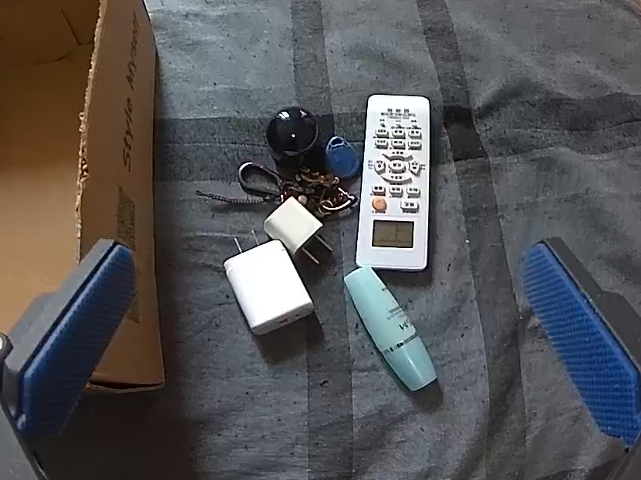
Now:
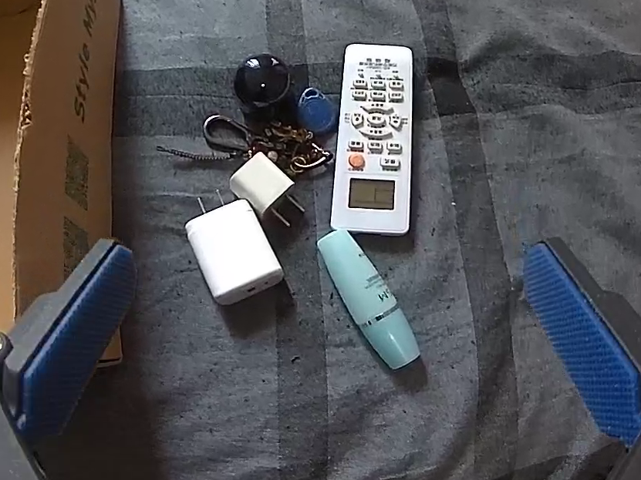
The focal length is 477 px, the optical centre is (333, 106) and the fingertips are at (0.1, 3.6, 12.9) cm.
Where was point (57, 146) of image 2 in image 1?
[110, 195]
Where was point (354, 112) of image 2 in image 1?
[377, 160]
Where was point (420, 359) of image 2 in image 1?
[437, 382]
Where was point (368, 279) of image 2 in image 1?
[390, 310]
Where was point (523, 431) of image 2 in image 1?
[530, 447]
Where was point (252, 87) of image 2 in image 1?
[283, 137]
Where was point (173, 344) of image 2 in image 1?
[212, 370]
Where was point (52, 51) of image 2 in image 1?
[102, 108]
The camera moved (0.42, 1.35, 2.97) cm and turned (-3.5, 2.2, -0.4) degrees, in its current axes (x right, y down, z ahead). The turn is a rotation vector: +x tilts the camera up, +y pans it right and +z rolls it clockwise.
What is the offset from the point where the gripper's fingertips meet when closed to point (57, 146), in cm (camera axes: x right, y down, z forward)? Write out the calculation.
Same point in image 1: (110, 195)
Lens distortion: too large to triangulate
Depth ≈ 20.3 cm
Right of the camera ≈ -13.4 cm
Down from the camera ≈ 1.9 cm
From the fingertips = (right, down, depth) - fingertips = (-13.4, 1.9, 20.3) - (0.1, 3.6, 12.9) = (-13.5, -1.7, 7.4) cm
Is that point where the fingertips would close? no
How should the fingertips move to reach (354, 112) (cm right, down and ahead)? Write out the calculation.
Same point in image 1: (377, 160)
Lens distortion: small
Corrected for the turn = (377, 160) rotated by (3.5, -2.2, 0.4) degrees = (358, 131)
Disparity in y = 131 - 112 = 19 px
Pixels from centre = 131 - 106 = 25 px
Depth = (focal length · move down - pixels from centre · move ahead) / disparity = (477 · 1.35 - 25 · 2.97) / 19 = (643.95 - 74.25) / 19 = 569.7 / 19 = 30.0 cm
Right of the camera = (x - centre x) · depth / focal length = (354 - 333) · 30.0 / 477 = 1.3 cm
Down from the camera = (y - centre y) · depth / focal length = (112 - 106) · 30.0 / 477 = 0.4 cm
From the fingertips = (right, down, depth) - fingertips = (1.3, 0.4, 30.0) - (0.1, 3.6, 12.9) = (1.2, -3.2, 17.1) cm
Is that point where the fingertips would close? no
